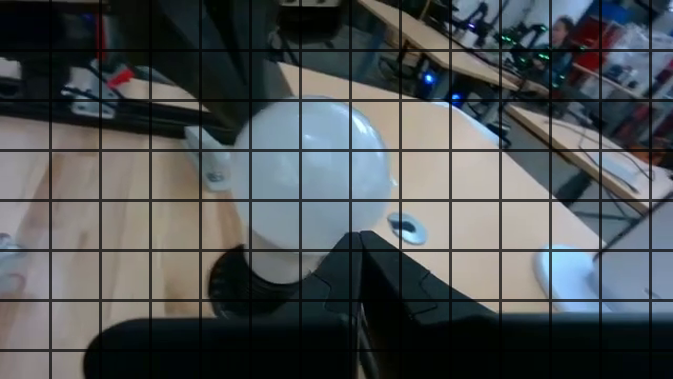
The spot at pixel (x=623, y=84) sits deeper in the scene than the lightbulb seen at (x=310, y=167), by 4037 millimetres.
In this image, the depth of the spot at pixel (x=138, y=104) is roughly 551 millimetres.
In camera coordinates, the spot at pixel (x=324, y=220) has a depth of 110 millimetres.
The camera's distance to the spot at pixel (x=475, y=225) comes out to 681 millimetres.
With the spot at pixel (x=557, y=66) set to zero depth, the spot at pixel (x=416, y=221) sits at -2469 millimetres.
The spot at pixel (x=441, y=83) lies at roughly 2532 millimetres from the camera.
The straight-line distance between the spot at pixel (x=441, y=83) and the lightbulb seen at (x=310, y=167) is 2663 millimetres.
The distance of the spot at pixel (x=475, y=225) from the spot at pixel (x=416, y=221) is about 151 millimetres.
